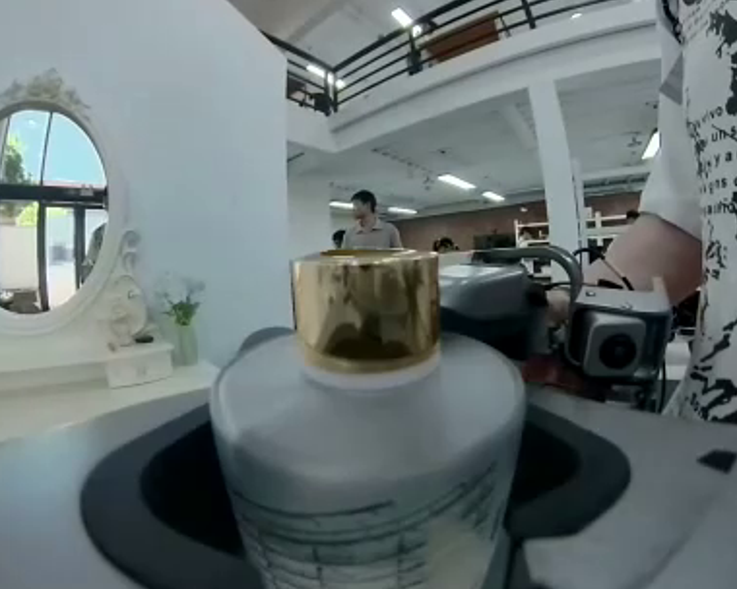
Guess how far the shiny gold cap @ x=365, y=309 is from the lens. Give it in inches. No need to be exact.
Somewhere near 3 inches.
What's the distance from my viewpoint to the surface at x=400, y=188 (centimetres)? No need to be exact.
About 454 centimetres from the camera.
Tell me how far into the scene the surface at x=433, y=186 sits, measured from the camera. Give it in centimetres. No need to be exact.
Roughly 440 centimetres.
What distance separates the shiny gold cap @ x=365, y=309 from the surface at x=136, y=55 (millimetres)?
Somewhere around 1201 millimetres.
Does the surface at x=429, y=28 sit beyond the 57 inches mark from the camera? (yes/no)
Yes
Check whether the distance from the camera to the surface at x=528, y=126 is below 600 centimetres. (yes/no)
Yes
